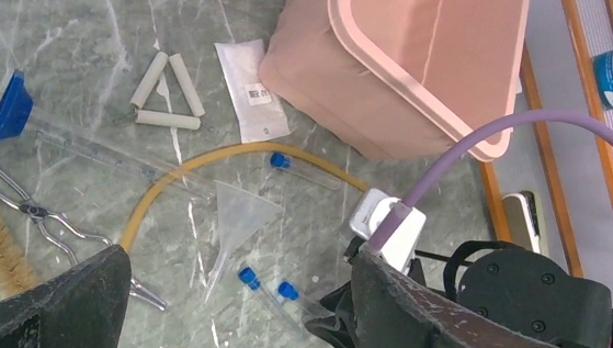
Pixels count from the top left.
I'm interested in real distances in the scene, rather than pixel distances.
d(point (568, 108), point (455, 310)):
74.2 cm
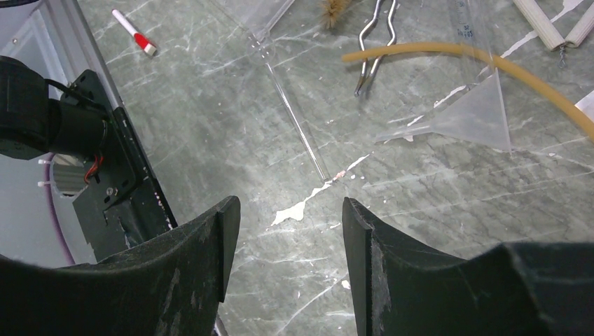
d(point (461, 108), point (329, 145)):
11.9 cm
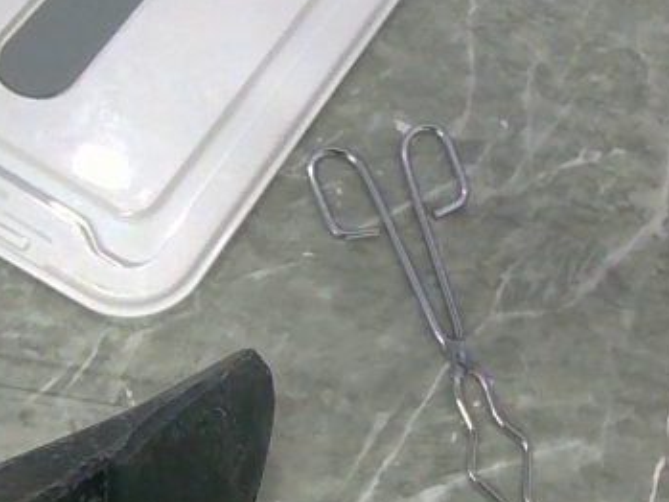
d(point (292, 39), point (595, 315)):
20.6 cm
